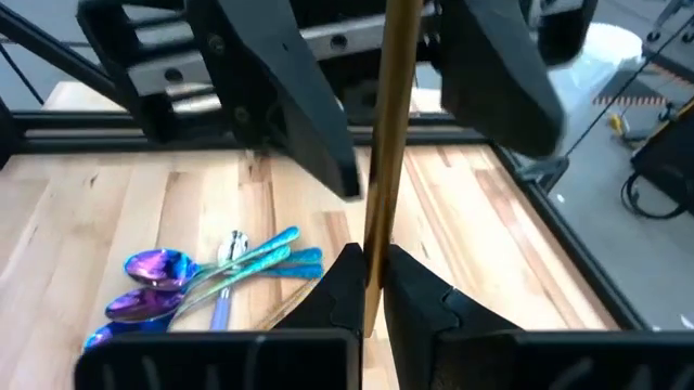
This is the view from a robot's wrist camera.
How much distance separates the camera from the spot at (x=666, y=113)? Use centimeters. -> Its depth is about 261.4 cm.
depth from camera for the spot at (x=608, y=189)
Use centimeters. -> Close to 197.2 cm.
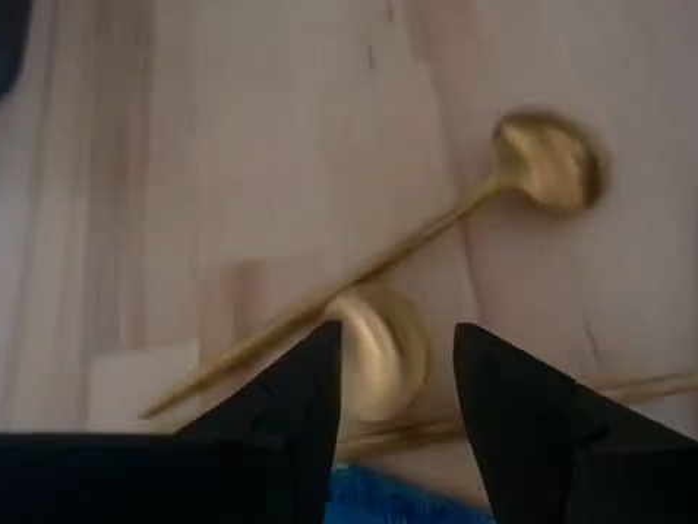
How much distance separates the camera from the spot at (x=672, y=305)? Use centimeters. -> Its depth is about 13.7 cm.
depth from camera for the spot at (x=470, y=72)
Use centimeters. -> Close to 17.2 cm.
